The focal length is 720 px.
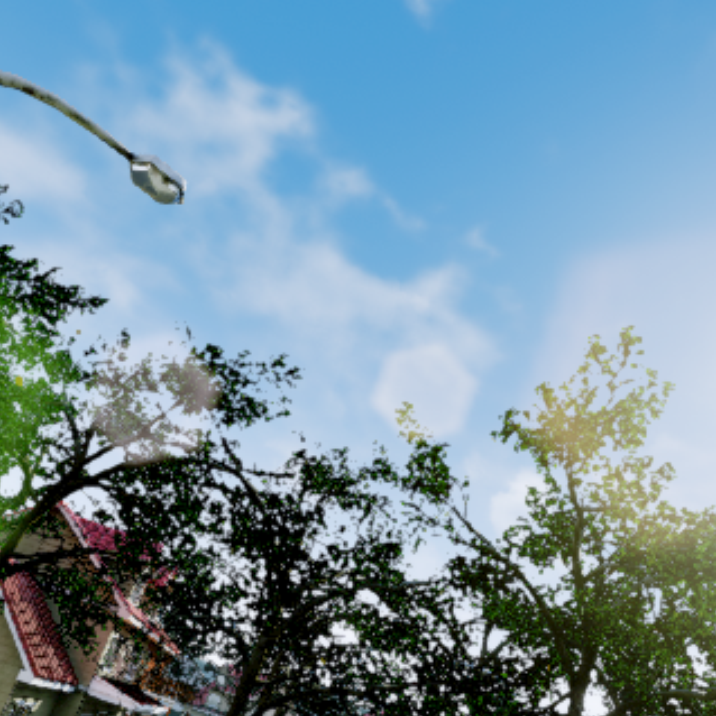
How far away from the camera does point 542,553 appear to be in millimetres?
23603

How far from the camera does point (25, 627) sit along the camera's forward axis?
2229 centimetres

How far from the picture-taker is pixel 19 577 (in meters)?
24.5

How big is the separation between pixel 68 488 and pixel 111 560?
8.16 meters

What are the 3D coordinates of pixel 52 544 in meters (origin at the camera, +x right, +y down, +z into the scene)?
(-12.45, 7.69, 27.92)

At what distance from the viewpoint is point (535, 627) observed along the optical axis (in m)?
25.6

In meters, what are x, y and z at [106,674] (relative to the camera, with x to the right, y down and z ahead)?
(-10.23, 12.95, 27.72)

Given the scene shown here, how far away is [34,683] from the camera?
835 inches

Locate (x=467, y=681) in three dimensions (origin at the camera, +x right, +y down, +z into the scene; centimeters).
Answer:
(207, 628, 1364)

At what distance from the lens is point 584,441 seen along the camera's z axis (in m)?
18.0

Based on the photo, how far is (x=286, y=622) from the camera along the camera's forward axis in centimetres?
1687

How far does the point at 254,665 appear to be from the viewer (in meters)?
16.1

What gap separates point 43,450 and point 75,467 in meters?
25.5

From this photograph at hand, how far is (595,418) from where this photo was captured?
703 inches
